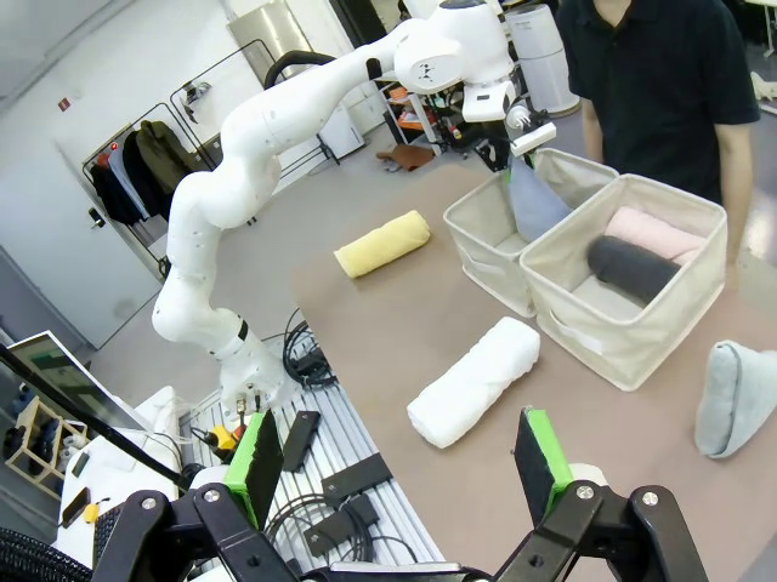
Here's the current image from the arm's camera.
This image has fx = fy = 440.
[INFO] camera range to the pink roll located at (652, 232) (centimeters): 64
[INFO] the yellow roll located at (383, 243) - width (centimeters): 8
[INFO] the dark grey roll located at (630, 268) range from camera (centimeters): 62
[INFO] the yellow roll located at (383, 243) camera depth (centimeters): 97
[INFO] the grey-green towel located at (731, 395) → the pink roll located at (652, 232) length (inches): 14
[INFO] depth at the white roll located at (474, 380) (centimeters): 61
